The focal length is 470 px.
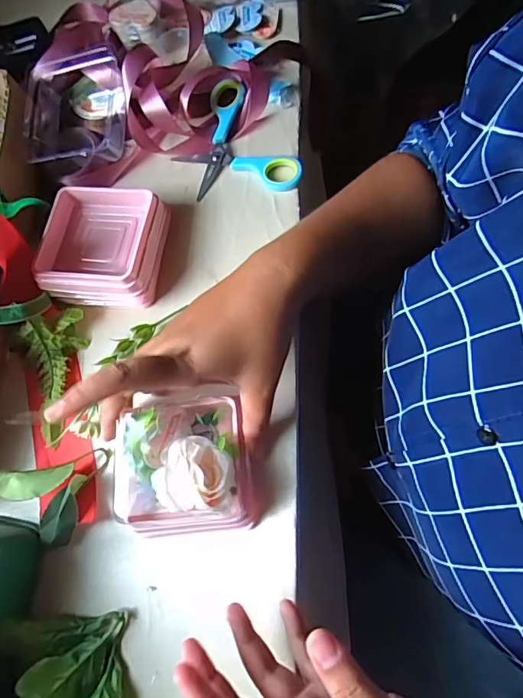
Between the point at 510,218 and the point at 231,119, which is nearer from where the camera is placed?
the point at 510,218

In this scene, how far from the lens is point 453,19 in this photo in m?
0.58

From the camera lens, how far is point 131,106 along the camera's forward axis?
421 mm

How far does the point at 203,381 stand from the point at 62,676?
21.1 centimetres

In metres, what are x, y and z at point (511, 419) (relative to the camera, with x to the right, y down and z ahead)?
(0.134, 0.038, 0.254)

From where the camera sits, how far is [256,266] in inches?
12.29

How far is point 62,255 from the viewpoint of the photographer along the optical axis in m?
0.38

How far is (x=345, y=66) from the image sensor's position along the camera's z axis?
1.998 feet

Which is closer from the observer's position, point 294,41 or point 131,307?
point 131,307

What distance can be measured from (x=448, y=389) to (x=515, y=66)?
181 mm

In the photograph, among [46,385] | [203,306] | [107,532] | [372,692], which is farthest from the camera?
[46,385]

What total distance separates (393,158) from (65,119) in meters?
0.31

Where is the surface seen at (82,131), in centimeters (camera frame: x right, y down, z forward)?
(-16.6, -20.1, 43.9)

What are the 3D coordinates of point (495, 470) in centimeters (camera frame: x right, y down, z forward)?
(13.0, 6.7, 26.3)

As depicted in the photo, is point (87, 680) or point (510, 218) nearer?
point (510, 218)

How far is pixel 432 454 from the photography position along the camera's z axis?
0.964 ft

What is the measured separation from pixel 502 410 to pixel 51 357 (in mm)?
327

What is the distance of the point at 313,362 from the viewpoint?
60.1 centimetres

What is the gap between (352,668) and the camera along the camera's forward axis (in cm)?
22.2

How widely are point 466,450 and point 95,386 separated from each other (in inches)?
8.46

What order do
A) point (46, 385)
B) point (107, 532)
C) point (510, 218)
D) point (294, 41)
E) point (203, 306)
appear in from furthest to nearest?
point (294, 41) > point (46, 385) > point (107, 532) > point (203, 306) > point (510, 218)

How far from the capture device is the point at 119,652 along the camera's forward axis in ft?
1.05

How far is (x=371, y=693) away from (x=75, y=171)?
435mm
